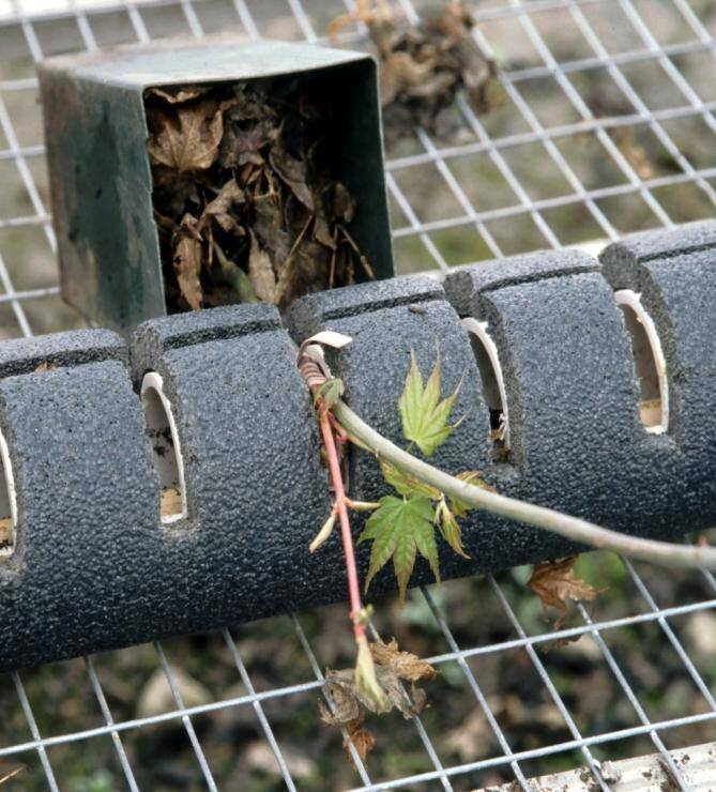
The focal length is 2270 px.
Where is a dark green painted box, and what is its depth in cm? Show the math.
Pixel: (125, 176)
Endpoints: (55, 198), (376, 92)
Size in the image = √((376 - 55)² + (198 - 92)²) = 338 px
True size ≈ 11.6 cm
Depth = focal length · true size / size in the image = 2270 · 11.6 / 338 = 77.9 cm
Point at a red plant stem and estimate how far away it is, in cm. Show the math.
Pixel: (344, 519)
Endpoints: (322, 408), (361, 637)
Size in the image = √((361 - 322)² + (637 - 408)²) = 232 px
True size ≈ 6.7 cm
Depth = focal length · true size / size in the image = 2270 · 6.7 / 232 = 65.6 cm
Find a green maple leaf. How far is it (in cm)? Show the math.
Pixel: (401, 537)
Endpoints: (400, 599), (406, 498)
Size in the image = √((406 - 400)² + (599 - 498)²) = 101 px
True size ≈ 3.0 cm
Depth = focal length · true size / size in the image = 2270 · 3.0 / 101 = 67.4 cm
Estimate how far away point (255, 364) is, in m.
0.685
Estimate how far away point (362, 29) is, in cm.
101.4
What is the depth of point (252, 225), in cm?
76.6
